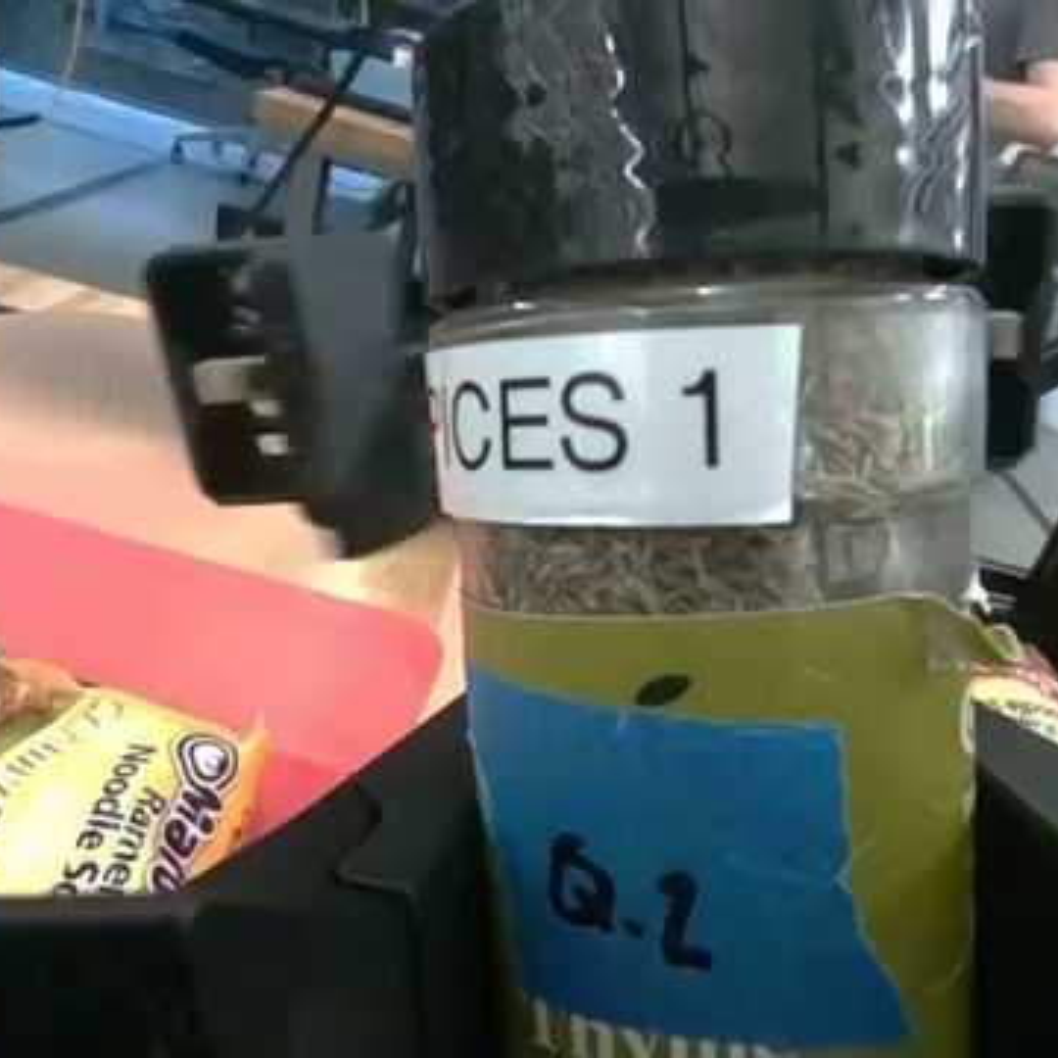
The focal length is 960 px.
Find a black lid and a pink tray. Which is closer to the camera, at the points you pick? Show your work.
Black lid: pixel (653, 130), depth: about 6.1 cm
Pink tray: pixel (227, 645), depth: about 32.7 cm
Comparison: 6.1 < 32.7
Closer to the camera: black lid
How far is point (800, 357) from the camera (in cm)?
6.1
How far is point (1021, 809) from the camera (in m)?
0.071
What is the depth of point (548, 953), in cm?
7.0
